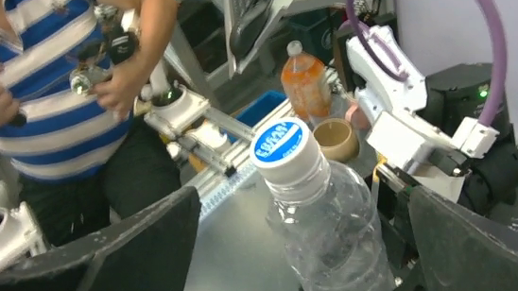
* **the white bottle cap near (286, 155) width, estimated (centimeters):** 2.8
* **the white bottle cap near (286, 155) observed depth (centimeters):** 15.7
